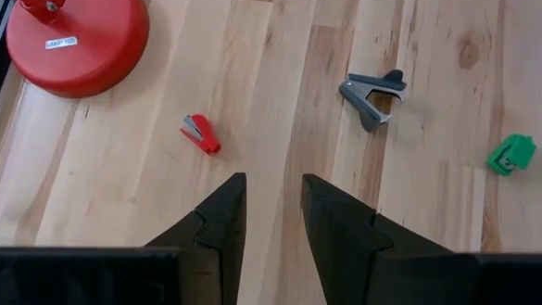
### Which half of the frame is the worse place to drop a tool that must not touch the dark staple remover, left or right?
right

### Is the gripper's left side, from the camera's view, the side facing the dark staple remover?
no

